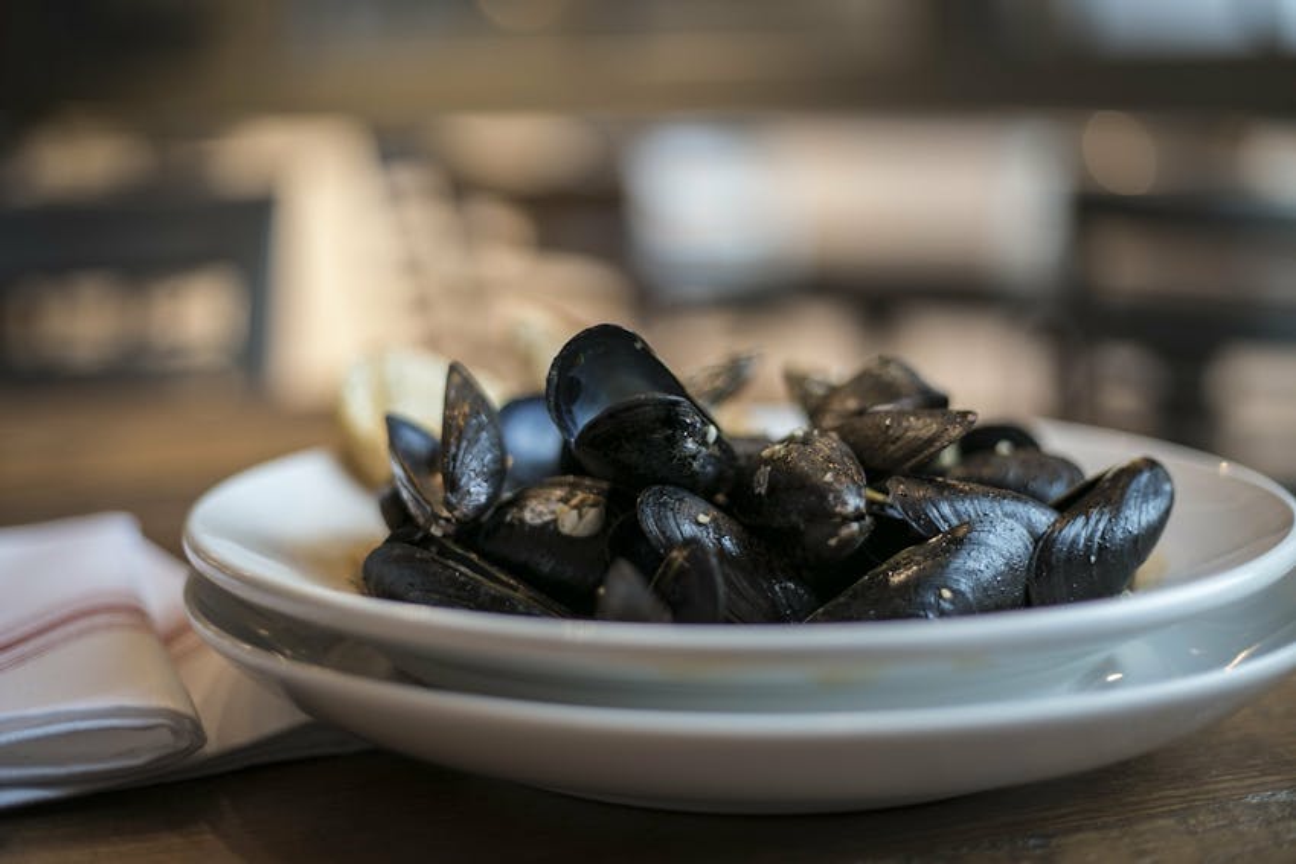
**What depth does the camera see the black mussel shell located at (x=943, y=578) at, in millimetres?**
472mm

